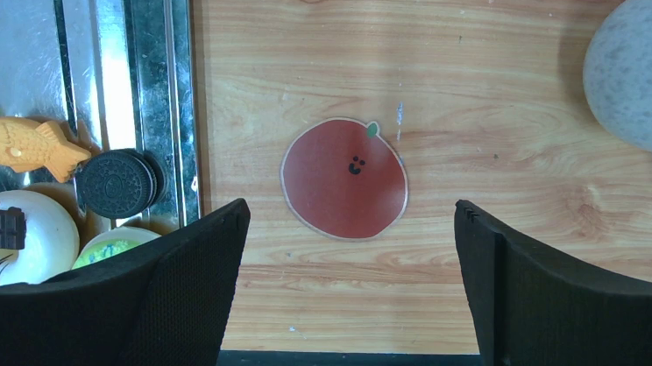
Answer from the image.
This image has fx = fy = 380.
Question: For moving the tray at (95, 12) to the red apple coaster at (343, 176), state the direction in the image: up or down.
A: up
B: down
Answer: B

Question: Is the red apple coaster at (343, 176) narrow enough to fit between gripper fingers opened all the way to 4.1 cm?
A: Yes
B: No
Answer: B

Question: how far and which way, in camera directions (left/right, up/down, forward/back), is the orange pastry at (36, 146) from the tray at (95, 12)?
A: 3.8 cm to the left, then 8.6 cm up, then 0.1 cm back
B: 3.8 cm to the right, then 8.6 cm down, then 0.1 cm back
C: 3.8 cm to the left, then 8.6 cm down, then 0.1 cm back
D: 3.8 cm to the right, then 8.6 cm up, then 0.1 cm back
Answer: C

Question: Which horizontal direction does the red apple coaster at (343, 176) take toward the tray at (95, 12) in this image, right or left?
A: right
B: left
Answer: B

